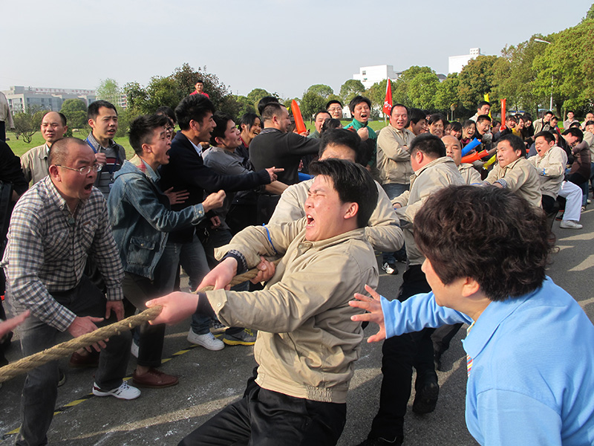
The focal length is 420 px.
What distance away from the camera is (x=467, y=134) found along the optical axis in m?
8.98

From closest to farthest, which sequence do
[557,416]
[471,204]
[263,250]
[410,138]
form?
[557,416]
[471,204]
[263,250]
[410,138]

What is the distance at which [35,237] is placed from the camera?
2475mm

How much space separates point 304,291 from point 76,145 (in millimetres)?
1807

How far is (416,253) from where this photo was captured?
10.9 feet

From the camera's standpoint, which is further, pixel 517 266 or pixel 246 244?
pixel 246 244

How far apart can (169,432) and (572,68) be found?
39.9 meters

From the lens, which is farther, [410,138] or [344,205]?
[410,138]

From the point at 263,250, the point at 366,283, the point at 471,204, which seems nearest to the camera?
the point at 471,204

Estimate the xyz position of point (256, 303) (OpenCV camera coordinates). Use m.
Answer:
(-0.16, 0.33, 1.69)

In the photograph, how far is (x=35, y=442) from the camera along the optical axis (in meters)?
2.51

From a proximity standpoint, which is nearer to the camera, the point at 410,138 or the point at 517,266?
the point at 517,266

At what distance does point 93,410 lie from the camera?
3.09 meters

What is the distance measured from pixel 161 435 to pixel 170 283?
1.20m

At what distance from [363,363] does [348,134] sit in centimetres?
196

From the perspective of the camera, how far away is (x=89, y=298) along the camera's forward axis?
9.59 ft

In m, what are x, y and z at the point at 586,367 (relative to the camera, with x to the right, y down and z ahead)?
(0.82, 0.41, 1.19)

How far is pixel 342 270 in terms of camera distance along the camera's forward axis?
1.85 metres

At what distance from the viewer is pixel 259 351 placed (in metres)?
2.03

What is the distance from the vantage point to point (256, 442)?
181 cm

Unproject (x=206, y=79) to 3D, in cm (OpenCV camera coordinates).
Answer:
(-672, -1056, 3097)

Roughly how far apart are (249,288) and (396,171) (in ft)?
9.92

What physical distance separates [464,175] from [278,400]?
4113 millimetres
